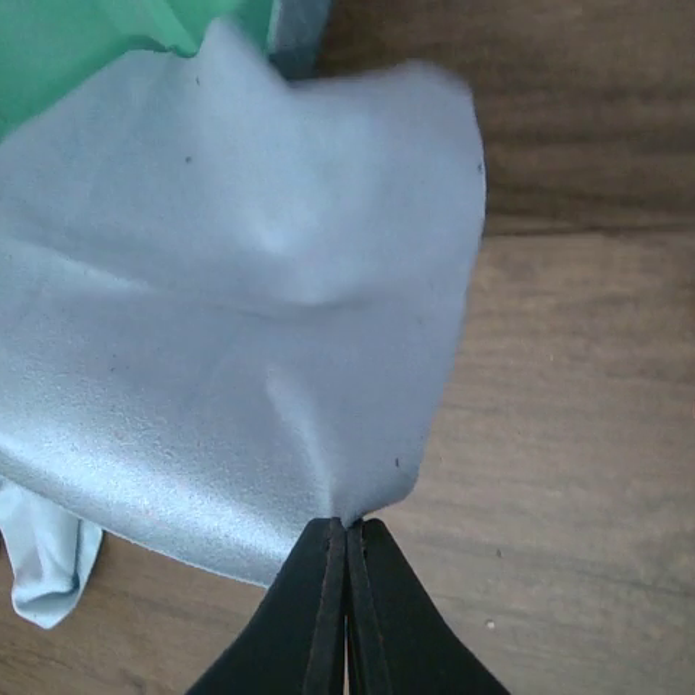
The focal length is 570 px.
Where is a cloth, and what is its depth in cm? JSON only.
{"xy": [191, 340], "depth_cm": 11.7}
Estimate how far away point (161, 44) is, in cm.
17.3
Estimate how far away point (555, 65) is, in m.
0.14
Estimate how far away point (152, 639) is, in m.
0.26
